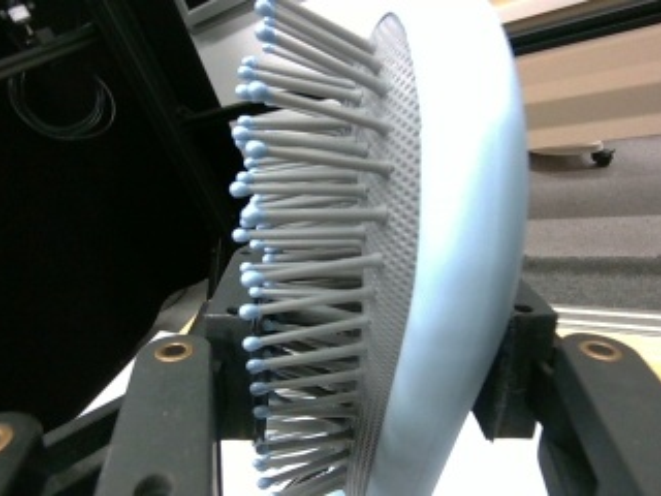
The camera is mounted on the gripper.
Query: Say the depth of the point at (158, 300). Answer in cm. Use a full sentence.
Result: The camera is separated from the point at (158, 300) by 149.4cm.
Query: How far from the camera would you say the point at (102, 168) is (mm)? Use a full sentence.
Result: The point at (102, 168) has a depth from the camera of 1311mm.
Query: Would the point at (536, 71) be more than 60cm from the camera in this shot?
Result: yes
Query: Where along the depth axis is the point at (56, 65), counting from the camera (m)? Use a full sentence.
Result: The point at (56, 65) sits 1.207m from the camera.
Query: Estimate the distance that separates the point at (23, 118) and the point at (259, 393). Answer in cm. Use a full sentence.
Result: The distance separating the point at (23, 118) and the point at (259, 393) is roughly 137.2cm.
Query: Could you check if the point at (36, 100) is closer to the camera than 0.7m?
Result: no
